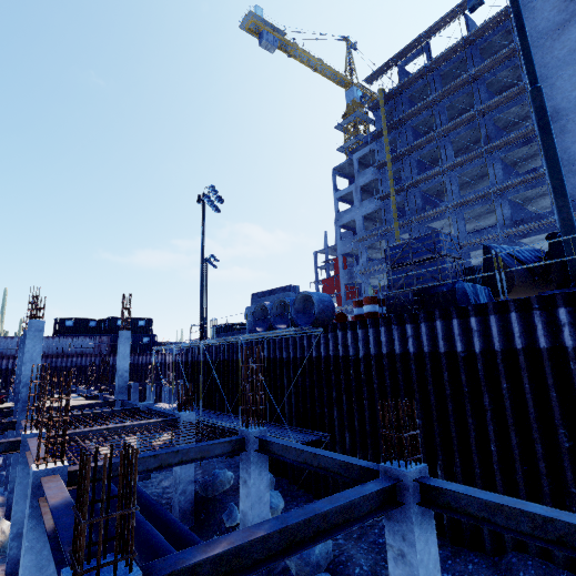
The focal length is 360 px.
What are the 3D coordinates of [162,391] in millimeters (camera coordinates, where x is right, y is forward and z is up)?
(-15219, 43159, -12384)

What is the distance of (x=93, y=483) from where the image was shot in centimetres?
381

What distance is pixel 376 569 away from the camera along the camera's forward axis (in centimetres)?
952

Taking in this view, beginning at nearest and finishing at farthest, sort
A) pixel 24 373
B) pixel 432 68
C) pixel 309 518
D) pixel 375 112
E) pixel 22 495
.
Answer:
pixel 309 518 → pixel 22 495 → pixel 24 373 → pixel 432 68 → pixel 375 112

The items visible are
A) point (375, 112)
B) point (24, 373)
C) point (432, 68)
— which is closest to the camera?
point (24, 373)

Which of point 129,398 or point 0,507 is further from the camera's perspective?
point 129,398

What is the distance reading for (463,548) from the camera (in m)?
9.74

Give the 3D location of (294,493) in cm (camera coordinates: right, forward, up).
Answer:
(25, 1455, -816)

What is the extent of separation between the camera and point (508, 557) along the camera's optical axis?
344 inches

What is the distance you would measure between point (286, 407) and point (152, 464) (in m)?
7.95

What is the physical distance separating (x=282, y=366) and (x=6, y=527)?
12.1 metres

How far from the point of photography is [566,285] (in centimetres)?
903

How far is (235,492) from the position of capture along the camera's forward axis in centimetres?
1447

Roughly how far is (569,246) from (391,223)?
33.2 metres

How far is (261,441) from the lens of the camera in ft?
33.0

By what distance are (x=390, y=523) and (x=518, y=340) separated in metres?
5.48

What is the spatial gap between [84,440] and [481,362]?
41.3 feet

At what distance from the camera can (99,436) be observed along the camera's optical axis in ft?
40.3

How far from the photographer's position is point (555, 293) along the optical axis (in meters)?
8.47

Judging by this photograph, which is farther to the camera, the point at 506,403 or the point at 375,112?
the point at 375,112

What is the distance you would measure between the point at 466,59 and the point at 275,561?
1659 inches

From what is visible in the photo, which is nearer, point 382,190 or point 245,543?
point 245,543

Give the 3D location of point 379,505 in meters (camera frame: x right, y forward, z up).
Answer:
(1.49, 6.05, -3.57)
